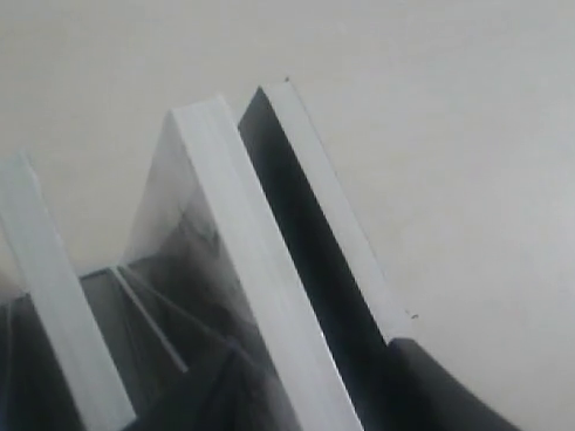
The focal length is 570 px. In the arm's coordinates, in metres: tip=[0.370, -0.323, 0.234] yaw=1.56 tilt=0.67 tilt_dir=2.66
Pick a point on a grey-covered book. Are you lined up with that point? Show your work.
Grey-covered book: at (278, 351)
Going straight down, the gripper lands at: (251, 403)
Error right in the image ≈ 0.003 m
Error up in the image ≈ 0.015 m
Image right, in the arm's axes = (cos(yaw), sin(yaw)) = (cos(1.56), sin(1.56)) = (0.011, 1.000)
Image up, in the arm's axes = (-sin(yaw), cos(yaw)) = (-1.000, 0.011)
Move = error right · image right + error up · image up = 0.003 · (0.011, 1.000) + 0.015 · (-1.000, 0.011) = (-0.015, 0.003) m
Target = tip + move = (0.370, -0.323) + (-0.015, 0.003) = (0.355, -0.320) m
Length of the move = √((-0.015)² + 0.003²) = 0.015 m
Lined up (within 0.02 m)? 0.015 < 0.02, so yes
